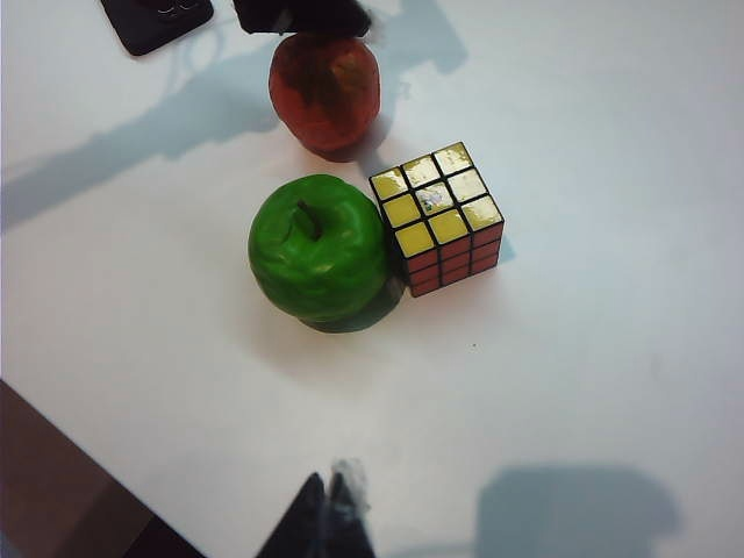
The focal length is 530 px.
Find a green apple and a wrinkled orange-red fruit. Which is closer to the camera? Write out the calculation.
Green apple: at (316, 247), depth ≈ 27.6 cm
Wrinkled orange-red fruit: at (323, 92), depth ≈ 31.9 cm
Comparison: 27.6 < 31.9
Answer: green apple
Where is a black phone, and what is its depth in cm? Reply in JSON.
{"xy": [155, 18], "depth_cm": 43.6}
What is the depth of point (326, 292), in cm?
27.3
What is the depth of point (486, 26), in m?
0.401
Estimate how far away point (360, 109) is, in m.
0.334
